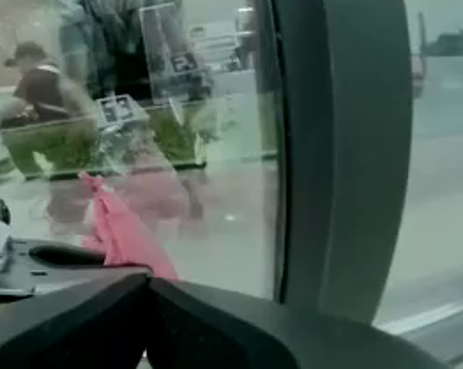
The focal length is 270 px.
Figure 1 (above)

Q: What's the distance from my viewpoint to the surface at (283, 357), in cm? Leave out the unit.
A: 6.1
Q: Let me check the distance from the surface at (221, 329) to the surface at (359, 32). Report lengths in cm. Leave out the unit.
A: 18.8
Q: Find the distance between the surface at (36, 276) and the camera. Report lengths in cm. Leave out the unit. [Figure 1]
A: 11.5
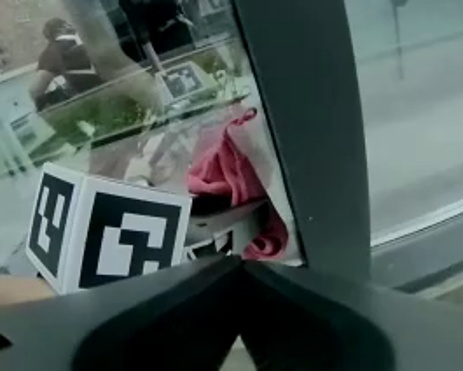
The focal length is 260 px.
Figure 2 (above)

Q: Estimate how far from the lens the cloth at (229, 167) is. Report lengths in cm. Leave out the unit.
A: 25.8
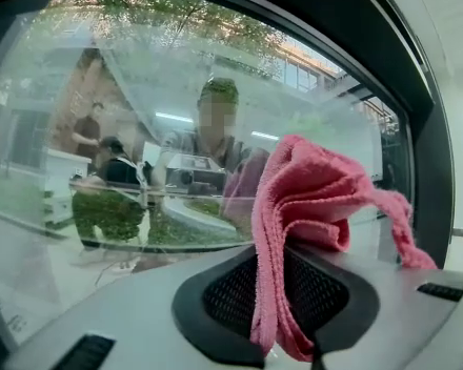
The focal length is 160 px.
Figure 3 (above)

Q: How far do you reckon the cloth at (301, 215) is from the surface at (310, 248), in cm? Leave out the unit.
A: 2.1
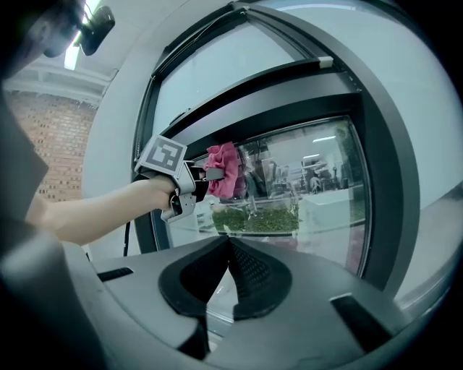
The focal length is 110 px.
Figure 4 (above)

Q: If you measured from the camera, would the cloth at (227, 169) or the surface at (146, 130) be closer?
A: cloth at (227, 169)
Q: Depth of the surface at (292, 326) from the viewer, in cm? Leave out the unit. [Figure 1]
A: 7.4
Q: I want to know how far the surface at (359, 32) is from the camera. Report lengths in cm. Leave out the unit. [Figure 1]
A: 16.3
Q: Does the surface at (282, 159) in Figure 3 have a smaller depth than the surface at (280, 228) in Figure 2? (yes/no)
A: Yes
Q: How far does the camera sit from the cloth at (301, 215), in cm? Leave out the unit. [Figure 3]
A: 9.1
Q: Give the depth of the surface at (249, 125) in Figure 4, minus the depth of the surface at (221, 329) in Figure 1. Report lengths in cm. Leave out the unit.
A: 13.8
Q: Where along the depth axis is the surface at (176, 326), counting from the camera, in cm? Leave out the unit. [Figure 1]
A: 8.9
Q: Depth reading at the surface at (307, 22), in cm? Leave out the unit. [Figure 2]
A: 12.6
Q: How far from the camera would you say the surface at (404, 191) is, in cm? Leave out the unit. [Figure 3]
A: 24.0
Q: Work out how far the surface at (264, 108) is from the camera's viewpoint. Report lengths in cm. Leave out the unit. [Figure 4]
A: 17.0
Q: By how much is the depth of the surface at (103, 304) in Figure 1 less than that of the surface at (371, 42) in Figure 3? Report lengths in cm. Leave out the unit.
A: 3.1
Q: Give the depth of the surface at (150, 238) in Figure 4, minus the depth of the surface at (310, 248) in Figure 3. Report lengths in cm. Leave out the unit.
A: 42.3
